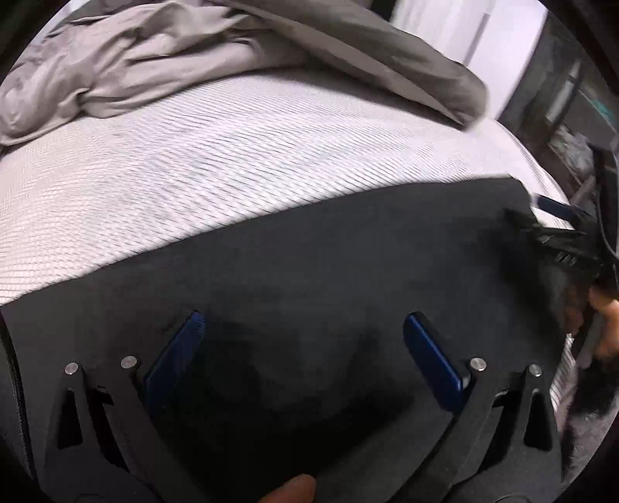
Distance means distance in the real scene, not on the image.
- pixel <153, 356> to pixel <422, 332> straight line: 11.3 cm.
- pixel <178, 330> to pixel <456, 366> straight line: 11.6 cm.
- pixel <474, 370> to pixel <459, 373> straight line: 0.8 cm.
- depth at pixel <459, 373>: 6.2 cm.
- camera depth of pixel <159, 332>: 11.9 cm.
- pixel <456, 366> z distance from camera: 6.6 cm.
